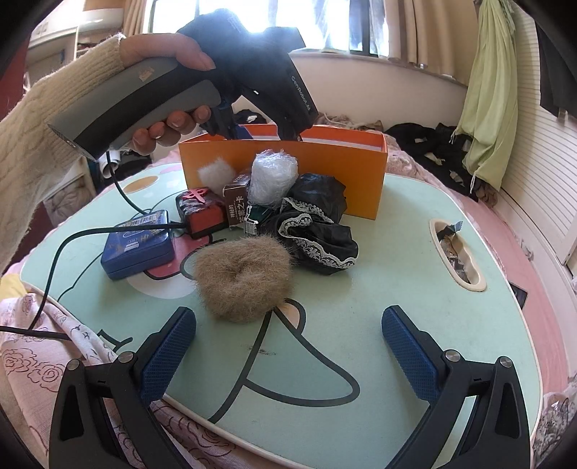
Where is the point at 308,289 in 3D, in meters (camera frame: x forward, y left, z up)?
(0.145, -0.011, -0.030)

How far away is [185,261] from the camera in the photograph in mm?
164

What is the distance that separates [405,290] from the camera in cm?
14.1

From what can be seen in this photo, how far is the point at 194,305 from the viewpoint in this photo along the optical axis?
13.1cm

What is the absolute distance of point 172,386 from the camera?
0.087 m

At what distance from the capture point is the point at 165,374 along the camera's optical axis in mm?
69

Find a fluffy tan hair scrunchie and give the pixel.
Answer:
(243, 281)

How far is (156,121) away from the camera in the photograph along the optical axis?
0.114 meters

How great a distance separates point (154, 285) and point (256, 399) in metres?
0.110

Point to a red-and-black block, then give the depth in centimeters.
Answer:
[202, 213], 17.6 centimeters

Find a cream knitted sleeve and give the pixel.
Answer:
[66,90]

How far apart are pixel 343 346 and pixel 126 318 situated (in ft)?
0.470

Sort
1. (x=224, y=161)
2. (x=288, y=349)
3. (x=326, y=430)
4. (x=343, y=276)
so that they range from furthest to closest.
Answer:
(x=224, y=161)
(x=343, y=276)
(x=288, y=349)
(x=326, y=430)

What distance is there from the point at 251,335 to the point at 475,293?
17.3 cm

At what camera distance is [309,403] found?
87 mm

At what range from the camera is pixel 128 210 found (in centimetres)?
24.1

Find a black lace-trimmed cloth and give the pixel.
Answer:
(317, 235)

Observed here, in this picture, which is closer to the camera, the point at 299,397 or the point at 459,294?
the point at 299,397

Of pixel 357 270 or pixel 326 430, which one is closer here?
pixel 326 430

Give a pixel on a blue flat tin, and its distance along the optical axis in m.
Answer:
[139, 245], 0.145 m

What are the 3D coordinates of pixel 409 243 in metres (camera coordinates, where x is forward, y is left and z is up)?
(0.183, -0.106, 0.000)

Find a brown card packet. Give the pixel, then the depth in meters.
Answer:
(237, 205), 0.177 meters

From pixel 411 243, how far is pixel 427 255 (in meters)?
0.020
